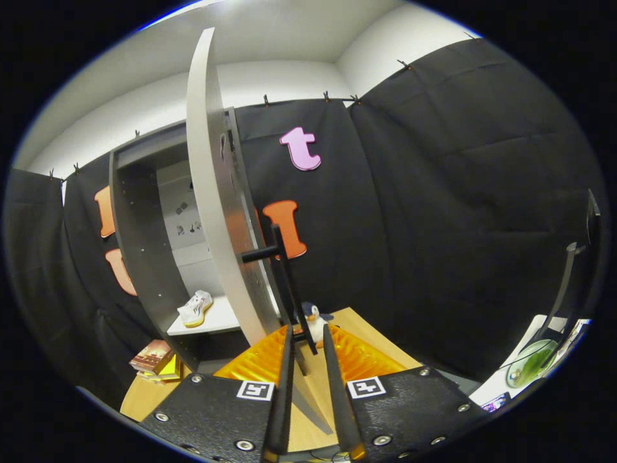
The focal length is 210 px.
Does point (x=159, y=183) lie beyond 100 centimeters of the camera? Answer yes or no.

no

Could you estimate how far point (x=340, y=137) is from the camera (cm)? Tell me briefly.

104.4 centimeters from the camera.

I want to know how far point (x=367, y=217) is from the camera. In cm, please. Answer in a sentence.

It's about 106.3 centimeters away.

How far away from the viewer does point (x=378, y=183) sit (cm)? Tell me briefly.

106.1 centimeters.

